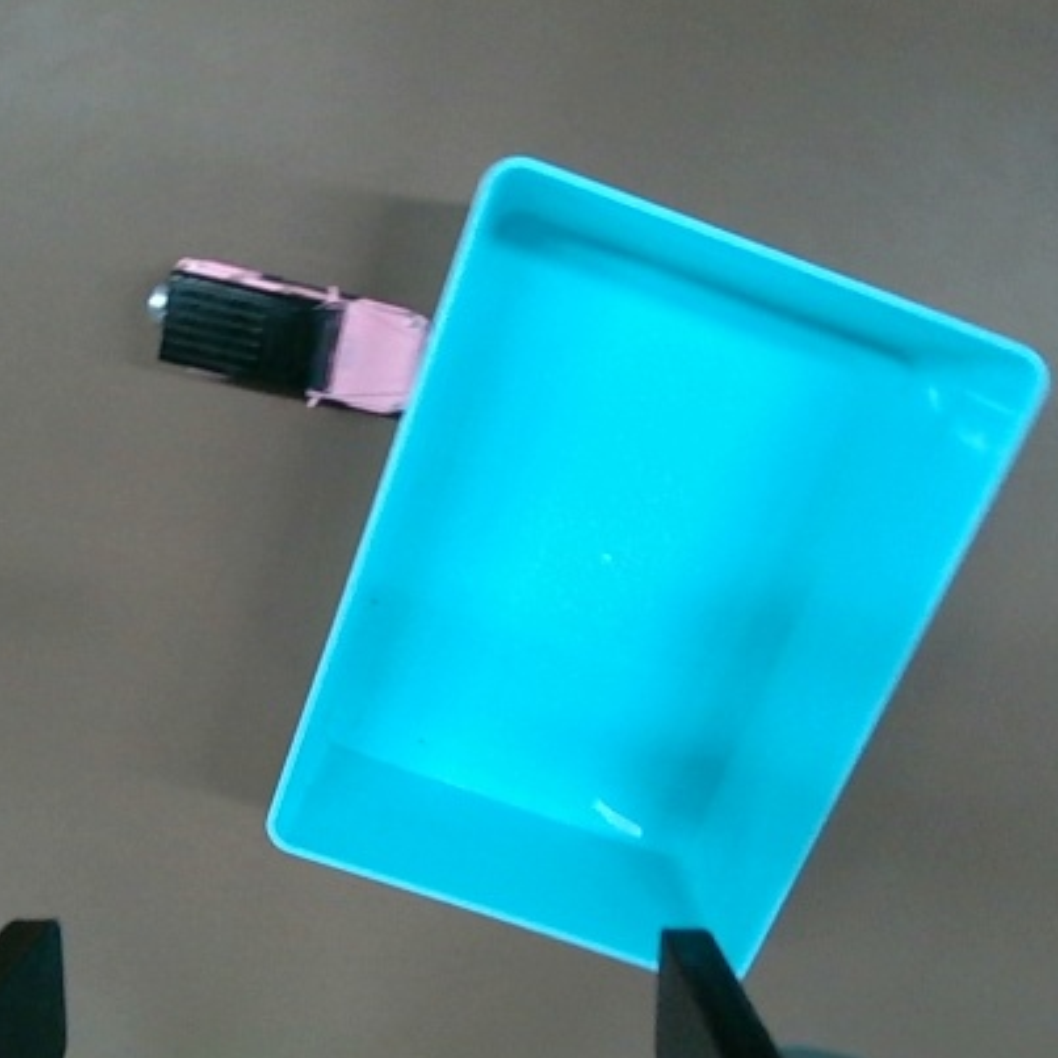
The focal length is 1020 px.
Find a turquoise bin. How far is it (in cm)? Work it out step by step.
Position in the image: (697, 471)
Edge pixels: (378, 495), (901, 669)
Size in pixels = sqrt((901 - 378)^2 + (669 - 495)^2) = 551 px
Physical size: about 25.5 cm
Distance from the camera = focal length * physical size / size in pixels = 1020 * 25.5 / 551 = 47.2 cm
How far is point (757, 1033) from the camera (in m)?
0.118
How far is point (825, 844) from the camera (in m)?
0.559
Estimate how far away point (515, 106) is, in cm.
46.9
